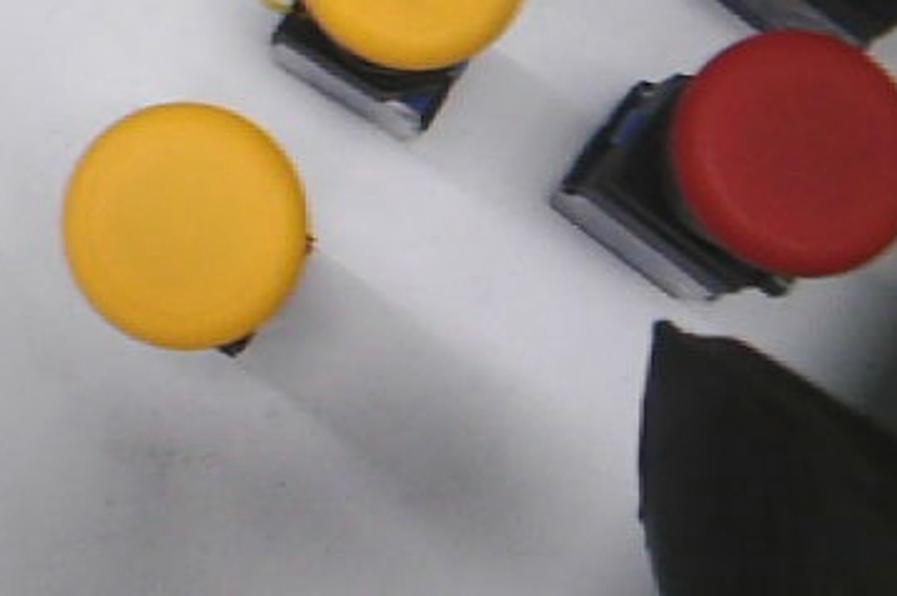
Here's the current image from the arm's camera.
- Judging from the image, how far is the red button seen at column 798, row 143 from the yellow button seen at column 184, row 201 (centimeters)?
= 9.5
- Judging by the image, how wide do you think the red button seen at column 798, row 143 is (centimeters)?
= 3.8
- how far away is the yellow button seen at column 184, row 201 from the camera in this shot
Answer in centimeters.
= 18.7
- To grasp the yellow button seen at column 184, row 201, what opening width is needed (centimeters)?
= 3.8
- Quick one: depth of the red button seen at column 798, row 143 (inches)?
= 7.5
